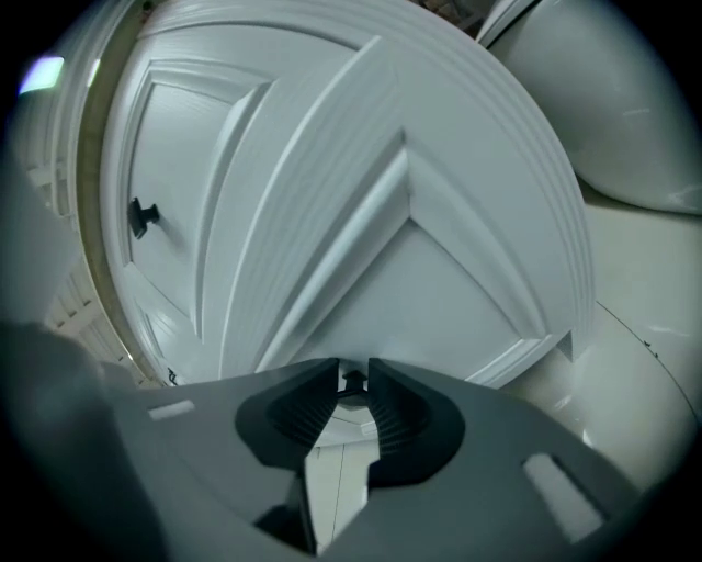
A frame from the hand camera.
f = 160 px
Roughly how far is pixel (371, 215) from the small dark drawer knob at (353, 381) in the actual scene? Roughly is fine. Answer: Roughly 0.12 metres in a straight line.
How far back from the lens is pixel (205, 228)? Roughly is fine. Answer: Somewhere near 0.07 metres.
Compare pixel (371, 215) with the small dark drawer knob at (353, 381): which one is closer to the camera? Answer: Closer: pixel (371, 215)
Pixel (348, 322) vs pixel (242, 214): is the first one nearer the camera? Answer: No.
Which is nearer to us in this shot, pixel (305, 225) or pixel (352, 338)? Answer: It's pixel (305, 225).
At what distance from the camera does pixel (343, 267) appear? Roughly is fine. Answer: Roughly 0.07 metres.
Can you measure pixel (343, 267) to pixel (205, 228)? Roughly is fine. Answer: That's roughly 0.08 metres.
